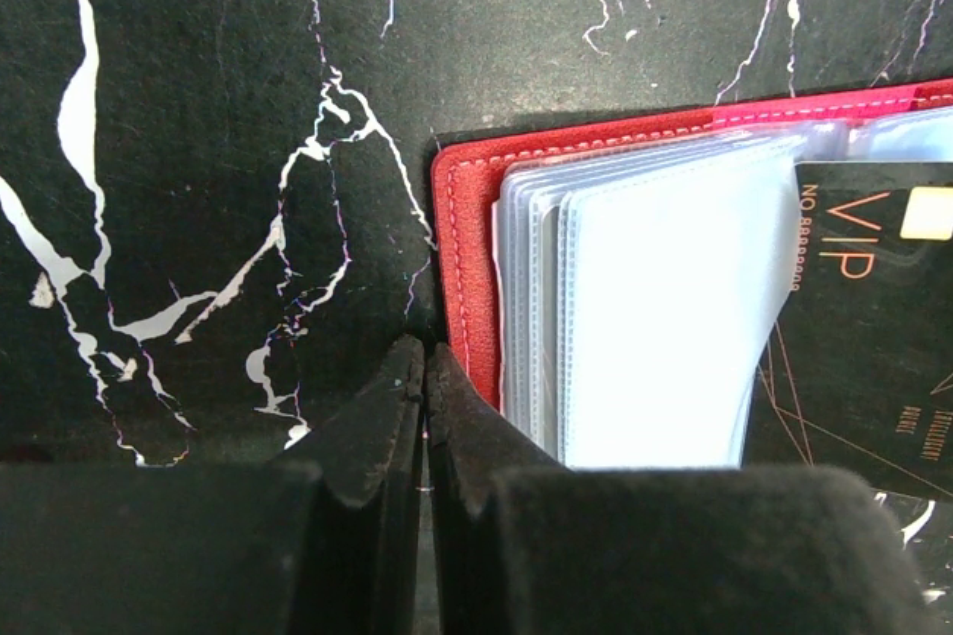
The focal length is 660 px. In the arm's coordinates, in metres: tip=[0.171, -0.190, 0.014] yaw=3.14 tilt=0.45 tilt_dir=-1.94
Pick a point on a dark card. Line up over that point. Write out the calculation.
Dark card: pixel (940, 243)
Going straight down, the gripper lands at: (422, 351)
Error right in the picture ≈ 0.096 m
Error up in the picture ≈ 0.033 m
Picture right, in the arm's axes = (cos(yaw), sin(yaw)) = (cos(3.14), sin(3.14)) = (-1.000, 0.002)
Picture up, in the arm's axes = (-sin(yaw), cos(yaw)) = (-0.002, -1.000)
Move = error right · picture right + error up · picture up = 0.096 · (-1.000, 0.002) + 0.033 · (-0.002, -1.000) = (-0.096, -0.033) m
New position = tip + move = (0.171, -0.190) + (-0.096, -0.033) = (0.075, -0.223) m
Distance to move = √((-0.096)² + (-0.033)²) = 0.102 m
Lined up already (within 0.02 m)? 0.102 ≥ 0.02, so no
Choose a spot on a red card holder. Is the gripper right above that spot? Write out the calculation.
Red card holder: pixel (470, 167)
Going straight down, the gripper lands at: (422, 351)
Error right in the picture ≈ 0.009 m
Error up in the picture ≈ 0.044 m
Picture right, in the arm's axes = (cos(yaw), sin(yaw)) = (cos(3.14), sin(3.14)) = (-1.000, 0.002)
Picture up, in the arm's axes = (-sin(yaw), cos(yaw)) = (-0.002, -1.000)
Move = error right · picture right + error up · picture up = 0.009 · (-1.000, 0.002) + 0.044 · (-0.002, -1.000) = (-0.009, -0.044) m
New position = tip + move = (0.171, -0.190) + (-0.009, -0.044) = (0.162, -0.234) m
Distance to move = √((-0.009)² + (-0.044)²) = 0.045 m
Lined up (within 0.02 m)? 0.045 ≥ 0.02, so no
